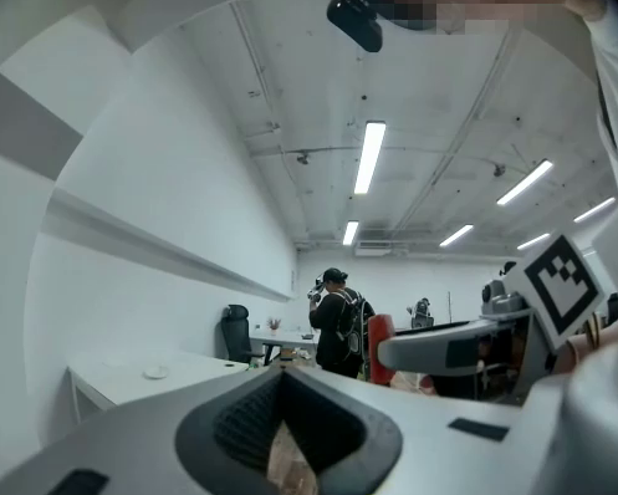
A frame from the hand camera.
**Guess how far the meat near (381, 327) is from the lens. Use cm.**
18.0

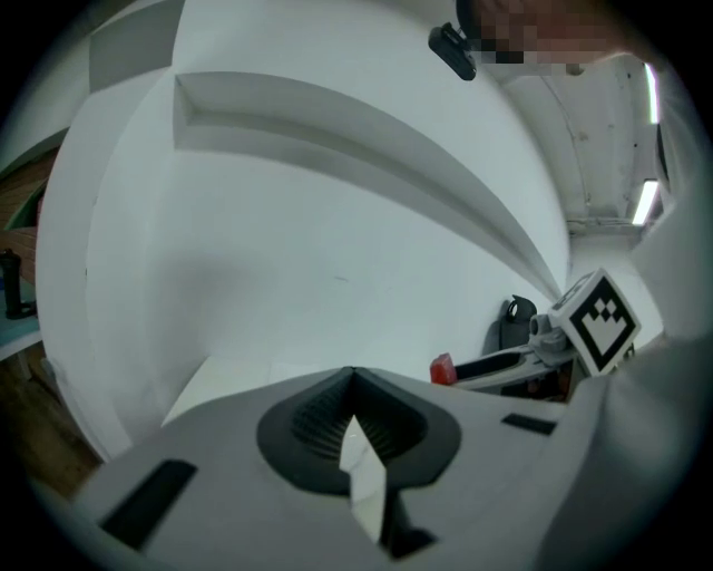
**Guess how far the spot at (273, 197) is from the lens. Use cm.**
37.2

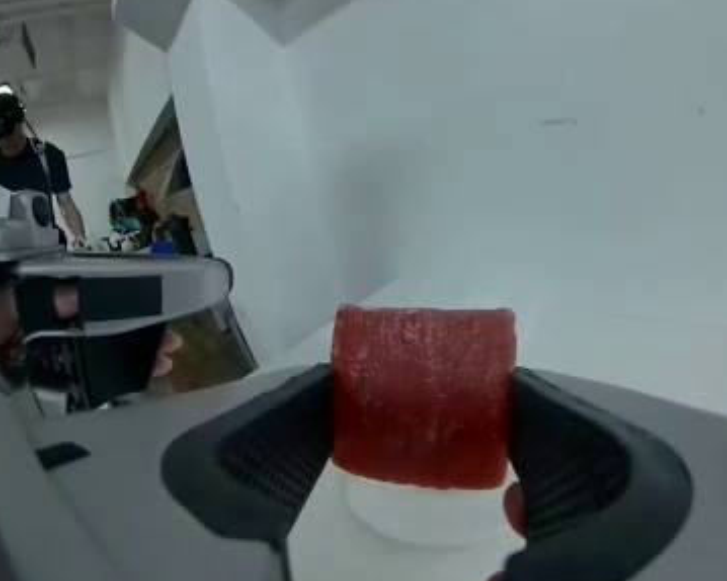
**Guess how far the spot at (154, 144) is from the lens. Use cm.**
187.2

